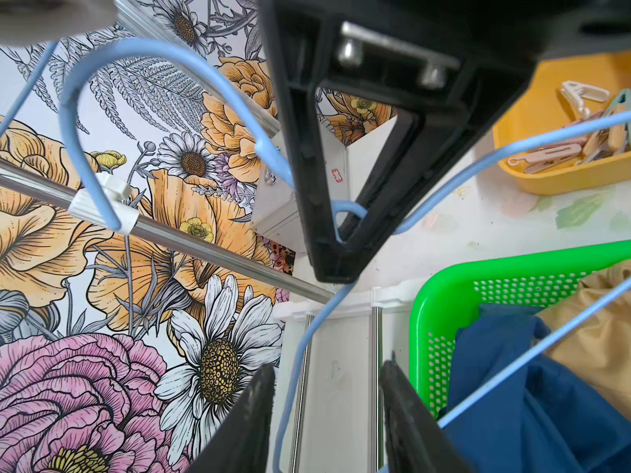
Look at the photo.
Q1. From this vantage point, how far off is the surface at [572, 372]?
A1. From the viewpoint of this photo, the surface at [572, 372] is 7 inches away.

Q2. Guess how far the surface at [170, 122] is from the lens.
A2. The image puts the surface at [170, 122] at a depth of 23 inches.

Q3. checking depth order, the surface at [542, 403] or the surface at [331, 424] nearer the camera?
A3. When the surface at [542, 403] and the surface at [331, 424] are compared by distance to the camera, the closer is the surface at [542, 403].

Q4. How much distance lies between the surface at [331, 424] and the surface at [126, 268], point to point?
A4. The surface at [126, 268] lies at a distance from the surface at [331, 424] of about 17 inches.

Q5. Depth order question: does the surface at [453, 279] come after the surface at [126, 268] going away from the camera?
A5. No

